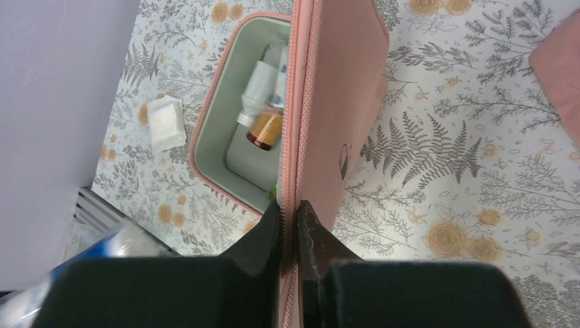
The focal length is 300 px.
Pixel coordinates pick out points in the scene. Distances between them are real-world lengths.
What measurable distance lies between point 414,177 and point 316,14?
12.76 inches

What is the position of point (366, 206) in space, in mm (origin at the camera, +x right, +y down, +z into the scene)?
(104, 54, 416)

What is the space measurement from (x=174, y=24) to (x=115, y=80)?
23.2cm

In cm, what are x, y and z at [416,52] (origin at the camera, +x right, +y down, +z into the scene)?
(16.6, -15.4, 39.3)

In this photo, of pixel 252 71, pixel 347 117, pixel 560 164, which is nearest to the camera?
pixel 347 117

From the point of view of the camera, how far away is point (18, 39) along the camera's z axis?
1.781 feet

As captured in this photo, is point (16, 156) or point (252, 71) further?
point (16, 156)

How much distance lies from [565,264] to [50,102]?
895mm

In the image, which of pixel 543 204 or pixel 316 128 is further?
pixel 543 204

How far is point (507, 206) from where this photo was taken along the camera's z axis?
0.343 metres

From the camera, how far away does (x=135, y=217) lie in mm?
637

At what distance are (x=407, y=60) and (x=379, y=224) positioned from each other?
8.92 inches

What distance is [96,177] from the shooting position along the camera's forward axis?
70.7 cm

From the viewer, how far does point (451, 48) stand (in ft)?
1.231

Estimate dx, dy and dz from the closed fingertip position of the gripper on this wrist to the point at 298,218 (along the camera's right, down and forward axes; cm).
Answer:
(0.3, 0.1, -3.4)

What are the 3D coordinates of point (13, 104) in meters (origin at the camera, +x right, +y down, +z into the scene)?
(-0.542, -0.123, 0.568)

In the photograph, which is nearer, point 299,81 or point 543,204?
point 299,81

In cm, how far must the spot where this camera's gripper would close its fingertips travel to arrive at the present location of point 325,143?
3.6

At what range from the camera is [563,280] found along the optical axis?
1.046 feet

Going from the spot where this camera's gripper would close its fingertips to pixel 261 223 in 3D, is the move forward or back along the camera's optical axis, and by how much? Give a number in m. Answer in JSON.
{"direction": "back", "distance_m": 0.043}

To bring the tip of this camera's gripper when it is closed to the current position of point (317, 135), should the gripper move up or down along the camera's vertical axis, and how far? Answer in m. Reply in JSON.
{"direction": "up", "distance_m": 0.033}

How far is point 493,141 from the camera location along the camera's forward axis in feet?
1.154

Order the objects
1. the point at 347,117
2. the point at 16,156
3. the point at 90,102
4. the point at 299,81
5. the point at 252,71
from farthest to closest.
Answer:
the point at 90,102 > the point at 16,156 > the point at 252,71 > the point at 347,117 > the point at 299,81

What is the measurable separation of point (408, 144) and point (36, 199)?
789 millimetres

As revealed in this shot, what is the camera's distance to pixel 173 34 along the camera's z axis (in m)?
0.603

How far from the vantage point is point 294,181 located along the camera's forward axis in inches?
4.81

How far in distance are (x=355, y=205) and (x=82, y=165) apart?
676 millimetres
